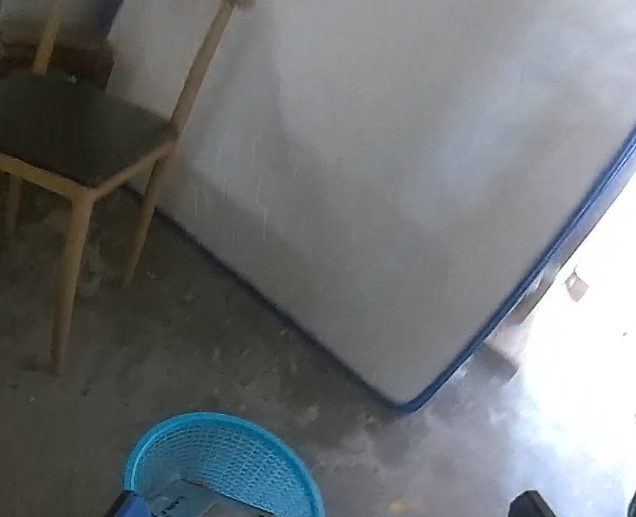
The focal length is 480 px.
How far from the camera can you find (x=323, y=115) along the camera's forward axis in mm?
1054

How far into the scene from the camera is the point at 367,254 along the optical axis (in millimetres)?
1067

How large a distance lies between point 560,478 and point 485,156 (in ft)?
3.19

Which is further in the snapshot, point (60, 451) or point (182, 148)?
point (182, 148)

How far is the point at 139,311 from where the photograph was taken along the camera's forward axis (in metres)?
0.98

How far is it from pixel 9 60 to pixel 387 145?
2.893 feet

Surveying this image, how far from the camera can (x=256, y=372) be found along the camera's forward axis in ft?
3.27

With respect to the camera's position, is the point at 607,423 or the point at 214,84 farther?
the point at 607,423

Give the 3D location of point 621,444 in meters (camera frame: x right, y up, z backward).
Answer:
(1.273, -0.700, -1.592)

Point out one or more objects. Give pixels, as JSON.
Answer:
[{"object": "round blue plastic mesh basket", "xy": [297, 470]}]

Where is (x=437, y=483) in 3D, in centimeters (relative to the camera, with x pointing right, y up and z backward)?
(27.1, -49.1, -96.1)

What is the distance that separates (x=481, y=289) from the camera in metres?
0.97

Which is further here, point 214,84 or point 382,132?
point 214,84

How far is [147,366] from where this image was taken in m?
0.87

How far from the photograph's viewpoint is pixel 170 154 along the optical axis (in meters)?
0.87

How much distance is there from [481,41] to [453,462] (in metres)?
0.96

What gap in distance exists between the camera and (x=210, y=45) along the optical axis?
782 millimetres

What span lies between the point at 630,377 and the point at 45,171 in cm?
267.0
